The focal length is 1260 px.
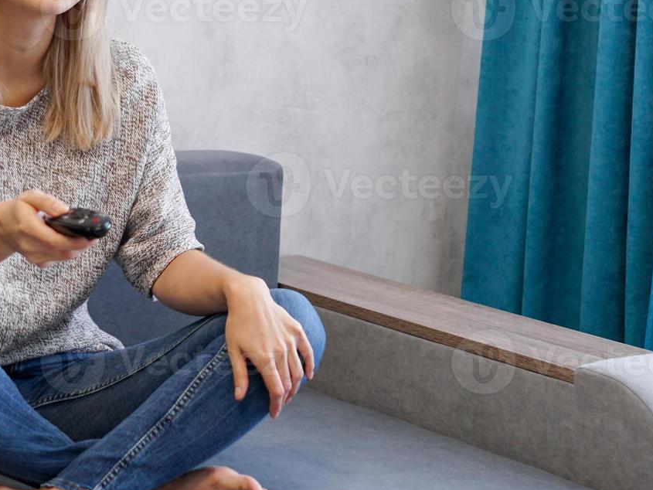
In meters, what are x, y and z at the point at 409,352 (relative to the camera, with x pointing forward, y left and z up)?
(1.99, -0.13, -0.17)

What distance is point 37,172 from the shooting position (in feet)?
5.53

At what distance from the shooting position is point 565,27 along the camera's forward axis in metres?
2.64

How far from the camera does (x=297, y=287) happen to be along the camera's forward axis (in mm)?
2252

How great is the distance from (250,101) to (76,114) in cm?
87

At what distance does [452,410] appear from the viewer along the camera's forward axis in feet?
6.32

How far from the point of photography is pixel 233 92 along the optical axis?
2503 millimetres

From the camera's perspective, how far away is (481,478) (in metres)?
1.74

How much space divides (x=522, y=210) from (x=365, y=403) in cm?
84

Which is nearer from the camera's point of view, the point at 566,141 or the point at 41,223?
the point at 41,223

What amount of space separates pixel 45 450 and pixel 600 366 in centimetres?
76

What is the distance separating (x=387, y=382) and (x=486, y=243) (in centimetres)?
86

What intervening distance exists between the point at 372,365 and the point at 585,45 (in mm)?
940

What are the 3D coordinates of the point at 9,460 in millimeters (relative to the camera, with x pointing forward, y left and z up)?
(1442, 365, -248)

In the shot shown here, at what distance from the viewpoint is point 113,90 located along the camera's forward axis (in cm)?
174

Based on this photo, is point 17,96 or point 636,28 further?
point 636,28

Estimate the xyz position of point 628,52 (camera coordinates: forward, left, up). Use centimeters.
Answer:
(249, -58, 37)

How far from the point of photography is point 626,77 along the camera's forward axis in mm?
2490

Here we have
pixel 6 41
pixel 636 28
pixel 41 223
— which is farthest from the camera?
pixel 636 28

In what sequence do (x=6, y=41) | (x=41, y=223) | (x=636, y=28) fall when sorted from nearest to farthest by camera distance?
(x=41, y=223) → (x=6, y=41) → (x=636, y=28)

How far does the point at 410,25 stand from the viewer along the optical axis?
9.03 ft

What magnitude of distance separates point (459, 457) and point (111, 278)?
61cm

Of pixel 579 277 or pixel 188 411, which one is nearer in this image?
pixel 188 411
